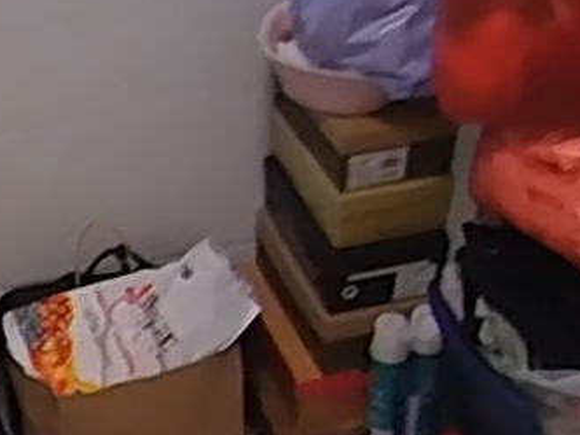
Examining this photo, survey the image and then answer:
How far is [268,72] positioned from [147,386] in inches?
18.93

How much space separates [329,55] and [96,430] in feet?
1.99

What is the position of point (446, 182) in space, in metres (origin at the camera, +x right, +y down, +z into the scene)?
(0.219, -0.048, 1.721)

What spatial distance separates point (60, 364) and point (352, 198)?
47.4 centimetres

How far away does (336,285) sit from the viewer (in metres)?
1.81

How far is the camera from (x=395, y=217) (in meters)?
1.76

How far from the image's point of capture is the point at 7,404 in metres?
1.89

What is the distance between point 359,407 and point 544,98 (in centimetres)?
65.7

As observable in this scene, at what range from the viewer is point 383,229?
5.788 feet

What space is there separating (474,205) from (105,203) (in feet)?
1.86

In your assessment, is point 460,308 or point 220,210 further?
point 220,210

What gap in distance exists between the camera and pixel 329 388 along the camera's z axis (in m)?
1.90

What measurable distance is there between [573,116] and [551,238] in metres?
0.15

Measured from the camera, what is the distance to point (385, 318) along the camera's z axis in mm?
1827

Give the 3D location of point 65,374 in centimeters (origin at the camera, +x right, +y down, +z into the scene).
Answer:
(-31.4, 22.0, 167.3)

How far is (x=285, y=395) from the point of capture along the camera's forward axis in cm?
192.6

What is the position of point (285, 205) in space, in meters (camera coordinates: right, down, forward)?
(-0.007, -0.018, 1.874)

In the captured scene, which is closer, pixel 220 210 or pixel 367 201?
pixel 367 201

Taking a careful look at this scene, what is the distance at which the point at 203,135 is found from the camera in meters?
1.82

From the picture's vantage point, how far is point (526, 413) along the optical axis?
149.5cm
